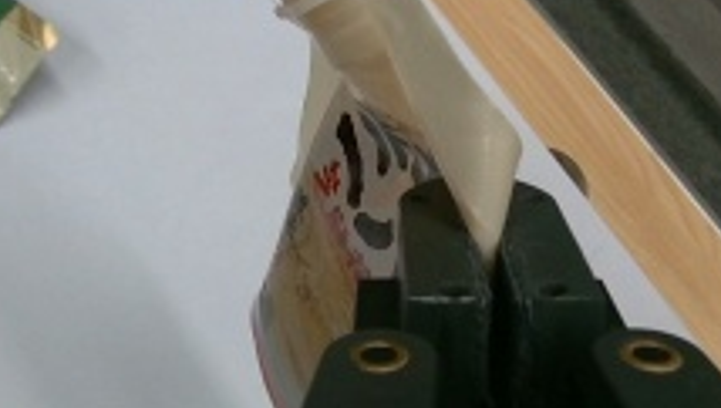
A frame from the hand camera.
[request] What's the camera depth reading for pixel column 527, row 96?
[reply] 0.481m or so.
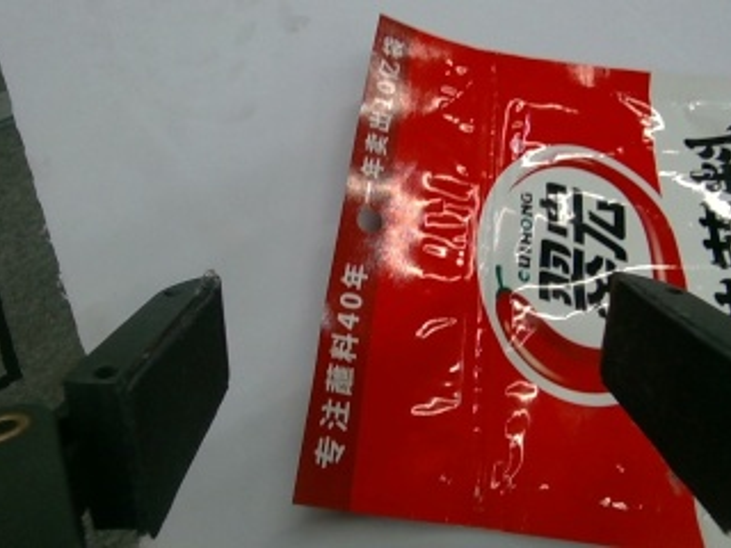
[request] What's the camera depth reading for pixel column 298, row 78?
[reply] 0.202m or so.
